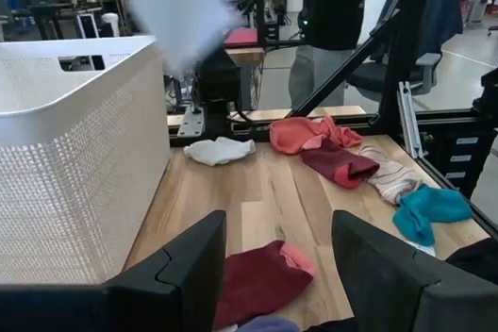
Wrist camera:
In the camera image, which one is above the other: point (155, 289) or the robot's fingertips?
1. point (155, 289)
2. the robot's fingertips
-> 2
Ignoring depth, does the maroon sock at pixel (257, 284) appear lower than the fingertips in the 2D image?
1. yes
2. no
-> 1
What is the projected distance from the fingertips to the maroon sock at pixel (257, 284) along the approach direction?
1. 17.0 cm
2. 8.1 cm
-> 1
